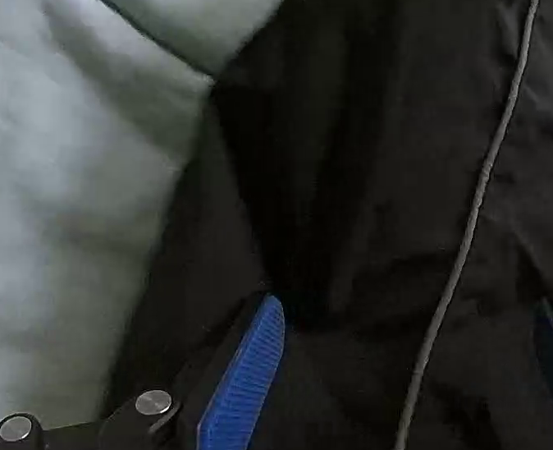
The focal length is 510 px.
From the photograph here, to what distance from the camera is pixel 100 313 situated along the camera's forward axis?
7.13 inches

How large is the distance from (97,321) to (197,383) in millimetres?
104

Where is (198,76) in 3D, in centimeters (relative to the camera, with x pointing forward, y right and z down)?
(18.5, -3.1, -5.4)

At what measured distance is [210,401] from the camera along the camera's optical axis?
3.38 inches

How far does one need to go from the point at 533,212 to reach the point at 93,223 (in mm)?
162

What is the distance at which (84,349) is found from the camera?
17.9cm

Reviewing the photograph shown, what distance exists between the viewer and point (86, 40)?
17.1cm

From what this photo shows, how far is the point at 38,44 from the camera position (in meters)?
0.166

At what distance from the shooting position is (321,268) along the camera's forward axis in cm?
15.7

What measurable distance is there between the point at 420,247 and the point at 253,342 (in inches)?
3.02

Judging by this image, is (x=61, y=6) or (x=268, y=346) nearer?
(x=268, y=346)

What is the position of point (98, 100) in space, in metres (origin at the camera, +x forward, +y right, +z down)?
(0.176, -0.068, -0.043)

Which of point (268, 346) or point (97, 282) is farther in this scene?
point (97, 282)

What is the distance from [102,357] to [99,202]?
0.057 m

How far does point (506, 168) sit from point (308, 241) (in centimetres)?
7.8

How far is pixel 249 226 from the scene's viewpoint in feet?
0.549

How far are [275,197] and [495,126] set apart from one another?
3.22 inches

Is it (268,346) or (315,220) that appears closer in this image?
(268,346)

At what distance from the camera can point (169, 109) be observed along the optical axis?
18.4cm

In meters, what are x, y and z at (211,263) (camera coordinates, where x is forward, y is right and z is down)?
(0.160, -0.021, 0.012)

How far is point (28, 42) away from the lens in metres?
0.165
